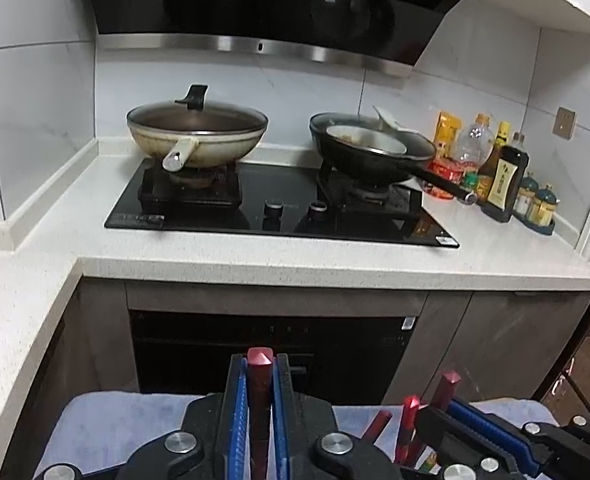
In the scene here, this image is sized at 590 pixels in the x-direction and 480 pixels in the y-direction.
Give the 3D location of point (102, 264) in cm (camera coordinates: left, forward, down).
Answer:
(32.7, 62.1, 3.9)

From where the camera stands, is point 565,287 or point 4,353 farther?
point 565,287

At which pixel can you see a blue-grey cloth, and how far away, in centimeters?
(128, 424), 40.7 centimeters

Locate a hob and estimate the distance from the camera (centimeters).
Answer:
(276, 214), 80.4 centimeters

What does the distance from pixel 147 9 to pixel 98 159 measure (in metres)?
0.456

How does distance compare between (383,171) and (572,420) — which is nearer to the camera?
(572,420)

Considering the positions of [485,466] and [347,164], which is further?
[347,164]

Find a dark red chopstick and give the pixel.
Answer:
(258,462)

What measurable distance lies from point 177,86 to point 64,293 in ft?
2.419

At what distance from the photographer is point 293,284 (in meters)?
0.705

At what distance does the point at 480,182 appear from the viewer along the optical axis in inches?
44.99

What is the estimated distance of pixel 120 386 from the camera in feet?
2.591

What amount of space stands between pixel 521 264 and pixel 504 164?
33.7 centimetres

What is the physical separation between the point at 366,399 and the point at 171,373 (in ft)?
1.576

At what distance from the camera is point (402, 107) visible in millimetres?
1189

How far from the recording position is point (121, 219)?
728mm

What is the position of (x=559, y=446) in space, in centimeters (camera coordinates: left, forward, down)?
(-10.9, 11.7, 8.0)

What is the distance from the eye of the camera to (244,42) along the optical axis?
0.968 m

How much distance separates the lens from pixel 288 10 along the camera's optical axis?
0.892m

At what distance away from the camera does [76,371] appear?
61.4 centimetres
